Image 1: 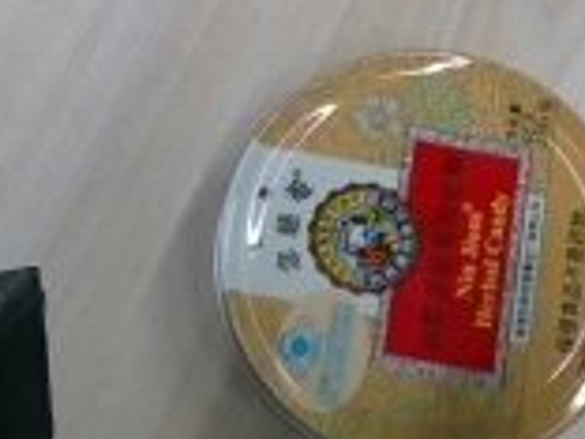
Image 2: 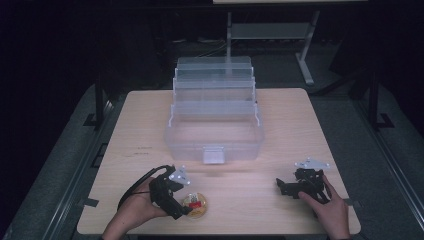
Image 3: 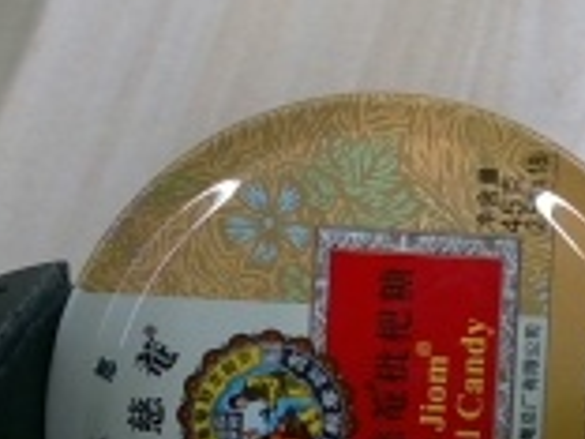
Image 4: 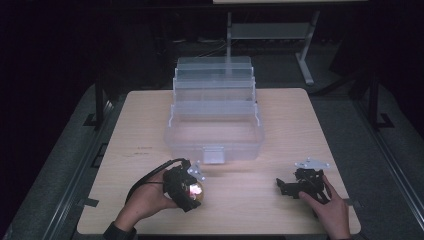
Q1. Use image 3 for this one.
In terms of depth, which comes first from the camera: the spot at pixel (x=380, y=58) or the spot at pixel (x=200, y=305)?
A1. the spot at pixel (x=200, y=305)

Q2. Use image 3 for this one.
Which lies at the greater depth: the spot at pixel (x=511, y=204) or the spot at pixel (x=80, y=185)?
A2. The spot at pixel (x=80, y=185) is deeper.

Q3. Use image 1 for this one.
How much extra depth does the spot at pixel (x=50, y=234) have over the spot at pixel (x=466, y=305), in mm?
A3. Just about 23 millimeters.

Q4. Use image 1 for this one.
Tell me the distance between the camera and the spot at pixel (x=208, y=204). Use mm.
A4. 156 millimeters, roughly.

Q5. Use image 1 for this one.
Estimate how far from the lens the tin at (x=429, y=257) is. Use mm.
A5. Depth: 131 millimeters.

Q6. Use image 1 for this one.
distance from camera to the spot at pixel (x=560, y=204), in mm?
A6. Looks like 134 millimeters.

